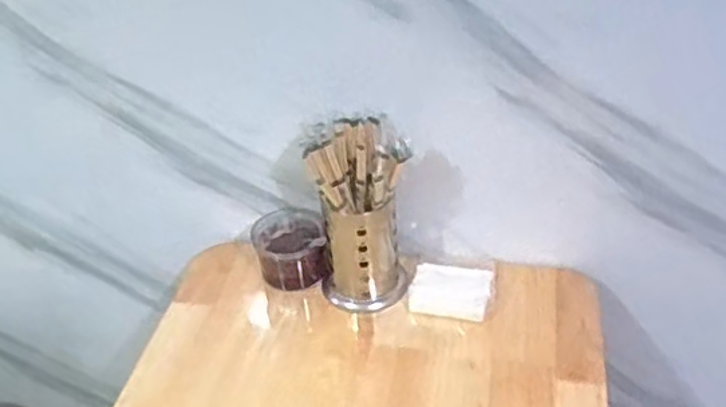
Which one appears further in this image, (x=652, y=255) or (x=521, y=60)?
(x=652, y=255)

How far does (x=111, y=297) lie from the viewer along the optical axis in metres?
1.446

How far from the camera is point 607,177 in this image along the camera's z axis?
40.54 inches

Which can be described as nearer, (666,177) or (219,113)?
(666,177)

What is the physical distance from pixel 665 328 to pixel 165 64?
85.1 cm

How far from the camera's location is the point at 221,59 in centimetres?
106.8

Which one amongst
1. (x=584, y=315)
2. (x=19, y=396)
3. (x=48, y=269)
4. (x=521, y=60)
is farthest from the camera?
(x=19, y=396)

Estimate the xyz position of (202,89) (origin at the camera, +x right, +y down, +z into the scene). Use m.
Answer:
(-0.230, -0.164, 1.092)

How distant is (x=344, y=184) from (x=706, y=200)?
476mm

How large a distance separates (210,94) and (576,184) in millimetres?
534

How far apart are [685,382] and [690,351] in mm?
71

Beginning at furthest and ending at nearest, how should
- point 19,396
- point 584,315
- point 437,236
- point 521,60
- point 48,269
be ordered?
point 19,396 → point 48,269 → point 437,236 → point 584,315 → point 521,60

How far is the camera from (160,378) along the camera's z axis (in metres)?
0.985

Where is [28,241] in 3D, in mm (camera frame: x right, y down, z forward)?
(-608, 69, 1386)

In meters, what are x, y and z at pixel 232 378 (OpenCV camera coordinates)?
(-0.168, 0.224, 0.978)

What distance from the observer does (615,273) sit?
1.159 metres

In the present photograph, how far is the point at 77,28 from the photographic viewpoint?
41.62 inches

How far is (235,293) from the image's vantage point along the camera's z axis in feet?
3.607

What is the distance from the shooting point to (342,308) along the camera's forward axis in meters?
1.083

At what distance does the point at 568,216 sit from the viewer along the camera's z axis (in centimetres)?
112.1

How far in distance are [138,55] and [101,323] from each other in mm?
664

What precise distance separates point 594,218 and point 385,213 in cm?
32.1

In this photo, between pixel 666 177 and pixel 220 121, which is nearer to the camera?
pixel 666 177
